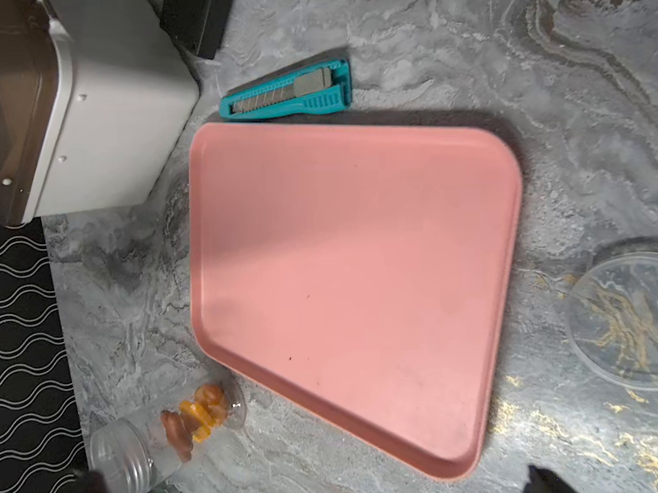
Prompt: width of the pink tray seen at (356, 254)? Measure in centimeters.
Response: roughly 22.3 cm

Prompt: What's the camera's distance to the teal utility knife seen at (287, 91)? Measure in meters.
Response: roughly 0.330 m

